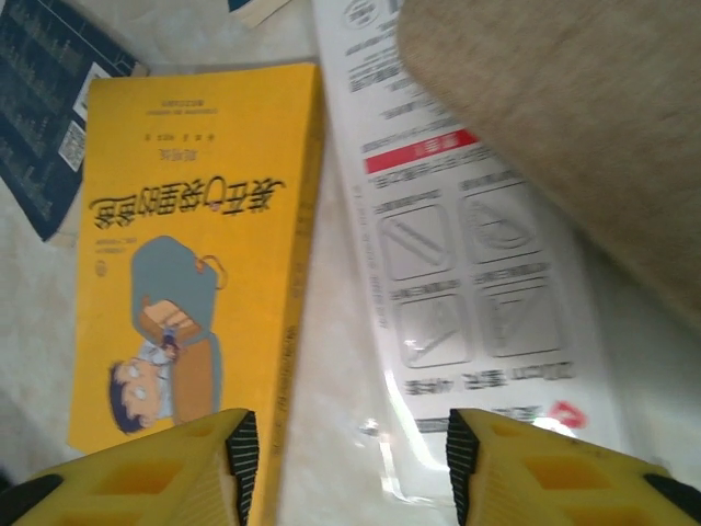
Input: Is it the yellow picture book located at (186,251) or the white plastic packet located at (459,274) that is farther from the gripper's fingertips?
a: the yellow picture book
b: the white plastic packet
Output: a: the yellow picture book
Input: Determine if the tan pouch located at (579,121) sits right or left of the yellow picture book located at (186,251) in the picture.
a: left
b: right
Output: b: right
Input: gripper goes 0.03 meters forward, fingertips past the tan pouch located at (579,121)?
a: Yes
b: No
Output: b: No
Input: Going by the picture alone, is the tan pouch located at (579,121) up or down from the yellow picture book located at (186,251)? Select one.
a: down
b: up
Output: b: up
